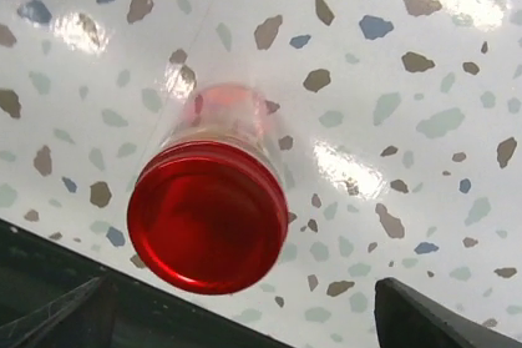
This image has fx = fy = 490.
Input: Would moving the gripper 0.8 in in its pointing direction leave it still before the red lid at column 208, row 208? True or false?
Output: True.
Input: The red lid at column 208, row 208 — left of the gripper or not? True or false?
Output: True.
